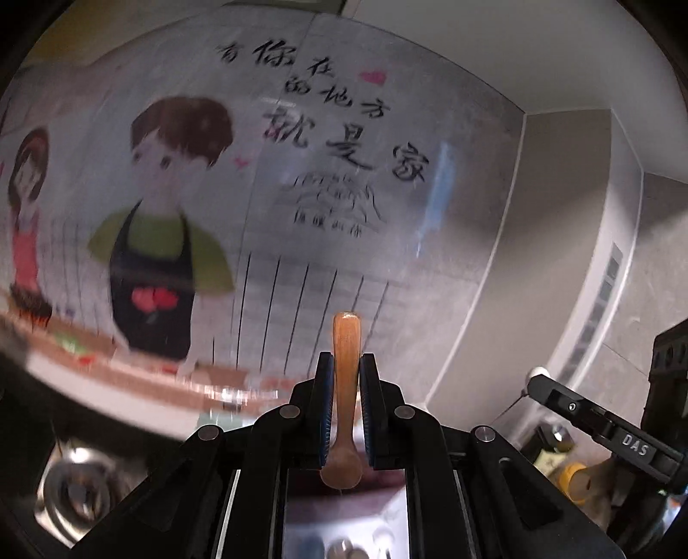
1. From where this photo was taken, how far away is point column 252, row 142?
A. 44.4 cm
B. 28.1 cm
B
2. How far back from the lens is point column 129, row 236?
A. 61.7 cm
B. 28.2 cm
B
3. What's the camera's distance to point column 200, row 211?
A. 29.8 cm
B. 64.5 cm
A
4. Work out how far point column 440, row 314 is from the camera's viewpoint.
A. 83.6 cm
B. 158.7 cm
C. 301.3 cm
D. 44.0 cm
D
